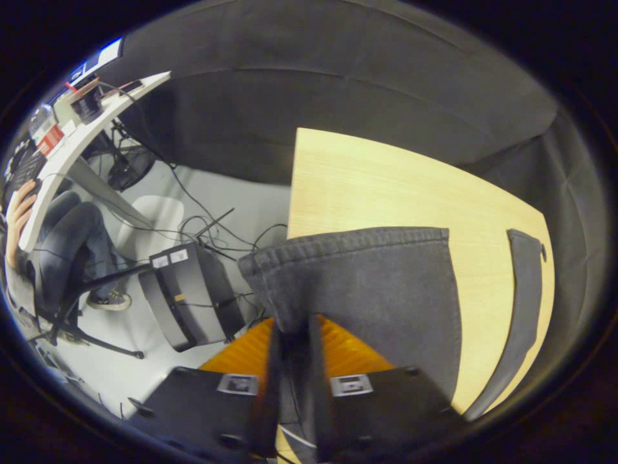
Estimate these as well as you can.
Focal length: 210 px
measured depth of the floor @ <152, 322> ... 88.8 centimetres.
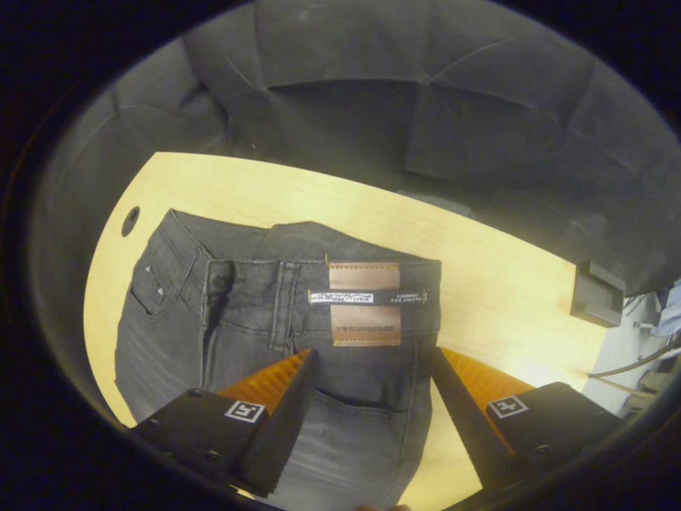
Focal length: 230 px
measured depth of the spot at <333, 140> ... 46.2 centimetres.
